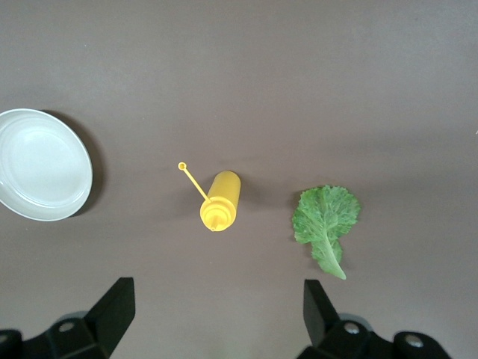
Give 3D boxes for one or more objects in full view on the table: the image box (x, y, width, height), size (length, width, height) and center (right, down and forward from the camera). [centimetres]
yellow squeeze bottle: [179, 162, 61, 69], [9.8, 4.4, 15.6], [-4.7, 1.2, 43.0] cm
green lettuce leaf: [292, 185, 68, 94], [14.9, 10.6, 3.4], [14.7, 8.5, 50.4] cm

